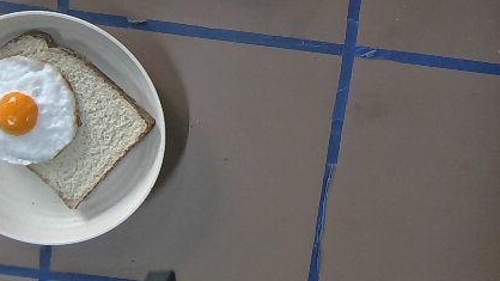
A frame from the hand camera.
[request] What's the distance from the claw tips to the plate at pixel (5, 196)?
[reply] The plate at pixel (5, 196) lies roughly 42.7 centimetres from the fingertips.
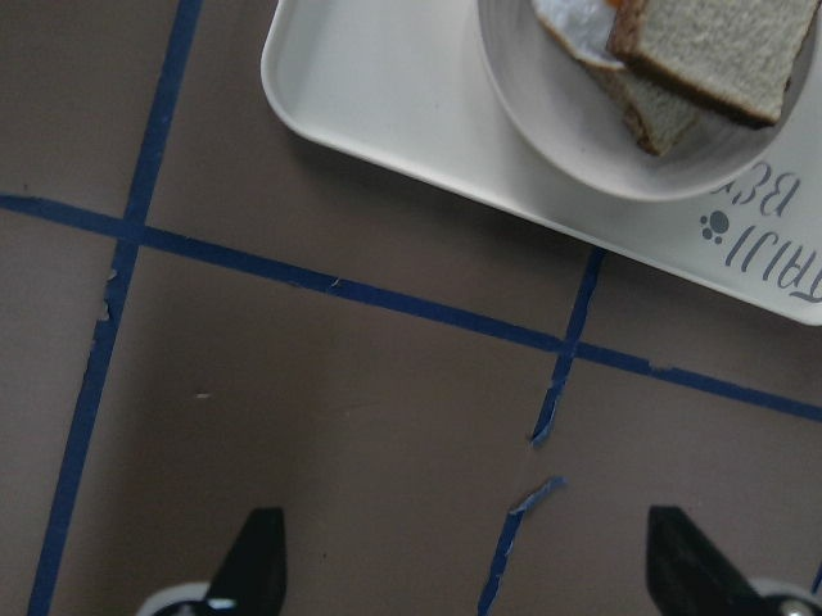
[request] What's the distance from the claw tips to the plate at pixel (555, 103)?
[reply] The plate at pixel (555, 103) lies roughly 25.2 centimetres from the fingertips.
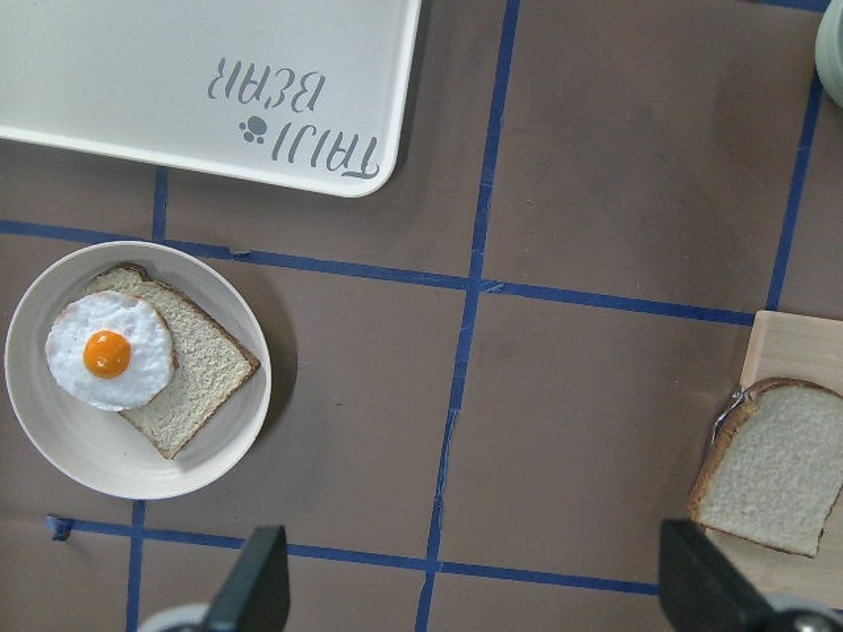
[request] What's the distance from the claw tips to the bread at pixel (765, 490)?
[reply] The bread at pixel (765, 490) lies roughly 42.1 centimetres from the fingertips.
